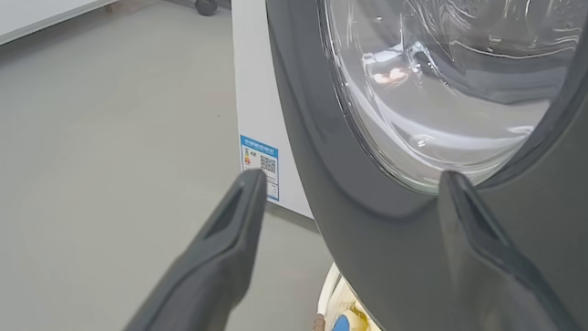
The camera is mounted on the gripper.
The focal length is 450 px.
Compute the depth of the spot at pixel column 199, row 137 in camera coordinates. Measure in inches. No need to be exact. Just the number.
35
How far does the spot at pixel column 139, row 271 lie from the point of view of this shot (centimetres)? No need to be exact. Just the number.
66
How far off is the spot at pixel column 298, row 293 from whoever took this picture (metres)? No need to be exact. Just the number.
0.63
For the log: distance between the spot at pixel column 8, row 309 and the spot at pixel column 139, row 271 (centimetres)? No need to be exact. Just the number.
15
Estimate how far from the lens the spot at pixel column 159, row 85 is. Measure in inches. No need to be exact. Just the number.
40
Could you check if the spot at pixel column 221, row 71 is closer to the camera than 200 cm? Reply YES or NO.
YES
